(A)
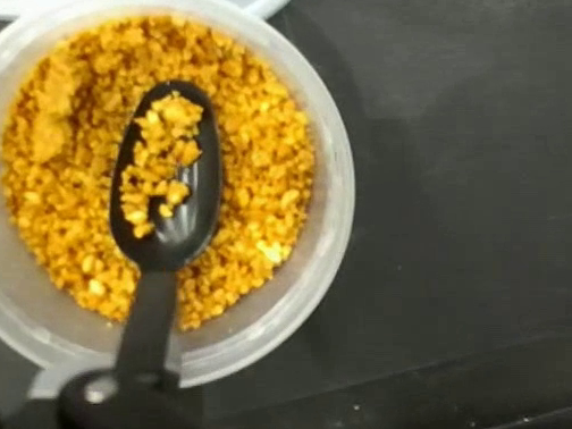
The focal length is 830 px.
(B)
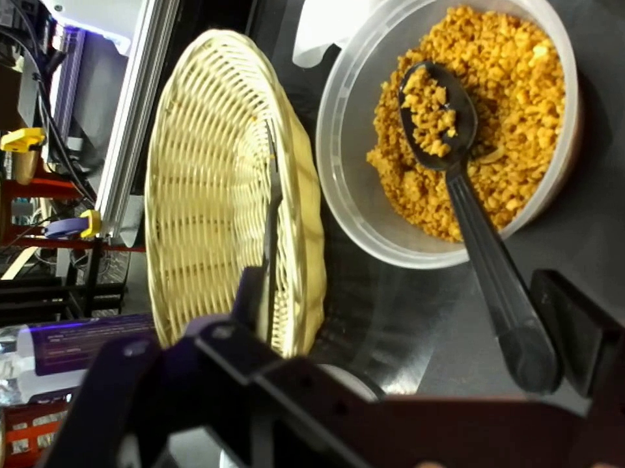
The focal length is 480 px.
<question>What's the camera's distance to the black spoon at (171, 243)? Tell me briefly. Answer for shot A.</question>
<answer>Estimated at 0.253m.</answer>
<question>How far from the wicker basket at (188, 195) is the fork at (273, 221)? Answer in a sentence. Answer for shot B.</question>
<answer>It's about 0.089m.</answer>
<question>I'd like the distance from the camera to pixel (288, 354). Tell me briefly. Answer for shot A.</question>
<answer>Estimated at 0.298m.</answer>
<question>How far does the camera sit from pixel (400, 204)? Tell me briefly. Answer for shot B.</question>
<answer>Looks like 0.244m.</answer>
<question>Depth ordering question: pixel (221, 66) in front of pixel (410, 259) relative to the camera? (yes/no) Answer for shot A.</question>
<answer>Yes</answer>
